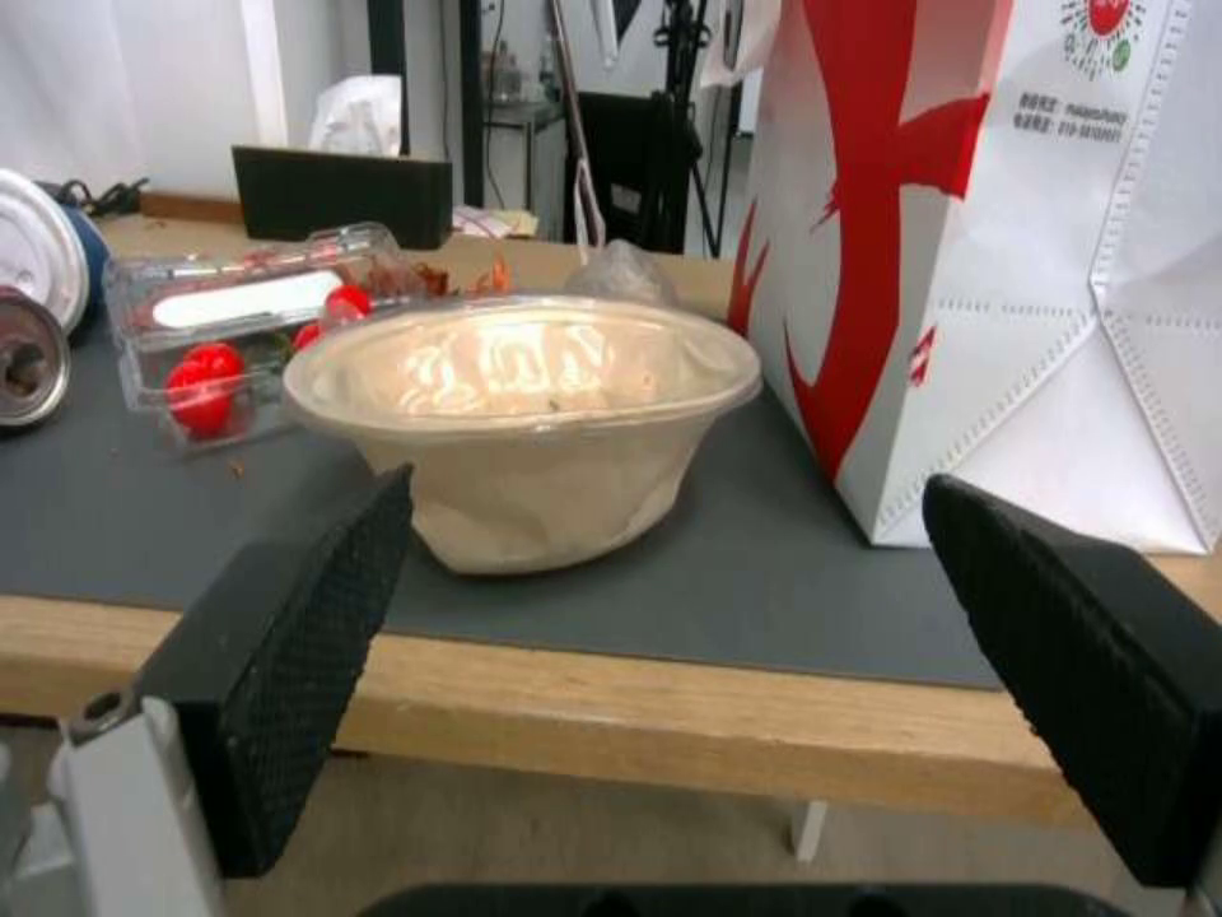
1. Range to the white bowl seen at column 469, row 392 in centimetres? Just the number.
33.0
2. Let me know whether the white bowl seen at column 469, row 392 exceeds 7.3 centimeters in width. (Y/N)
Y.
